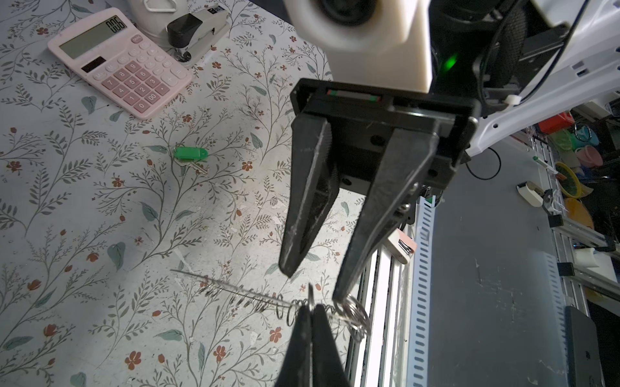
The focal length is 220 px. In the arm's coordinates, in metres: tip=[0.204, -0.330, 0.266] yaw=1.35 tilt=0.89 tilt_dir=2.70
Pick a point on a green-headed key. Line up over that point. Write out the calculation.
Green-headed key: at (191, 154)
Going straight down, the gripper lands at: (262, 299)
Gap right in the image ≈ -0.130 m
Gap up in the image ≈ 0.199 m
Image right, in the arm's axes = (cos(yaw), sin(yaw)) = (cos(1.35), sin(1.35)) = (0.219, 0.976)
Image up, in the arm's axes = (-sin(yaw), cos(yaw)) = (-0.976, 0.219)
Move = gap right * image right + gap up * image up = -0.130 * (0.219, 0.976) + 0.199 * (-0.976, 0.219) = (-0.223, -0.083) m
Target = tip + move = (0.204, -0.330) + (-0.223, -0.083) = (-0.019, -0.413) m
Distance to move = sqrt((-0.223)^2 + (-0.083)^2) = 0.238 m
Lined up before the move (within 0.02 m)? 0.238 >= 0.02, so no
